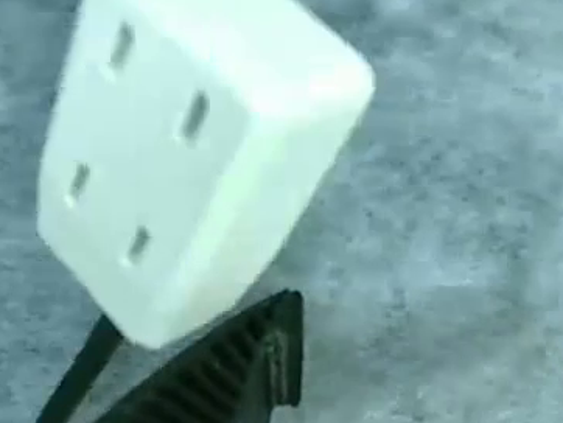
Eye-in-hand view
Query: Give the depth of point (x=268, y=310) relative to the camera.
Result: About 112 millimetres.
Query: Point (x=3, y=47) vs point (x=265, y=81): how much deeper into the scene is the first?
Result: About 23 millimetres.
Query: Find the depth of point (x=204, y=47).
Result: About 78 millimetres.
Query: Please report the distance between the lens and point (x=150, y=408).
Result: About 95 millimetres.
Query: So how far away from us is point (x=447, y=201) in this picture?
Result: About 112 millimetres.
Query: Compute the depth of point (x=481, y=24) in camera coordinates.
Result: About 94 millimetres.
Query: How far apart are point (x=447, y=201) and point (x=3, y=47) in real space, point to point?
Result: About 69 millimetres.
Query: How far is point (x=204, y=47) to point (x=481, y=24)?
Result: About 40 millimetres.
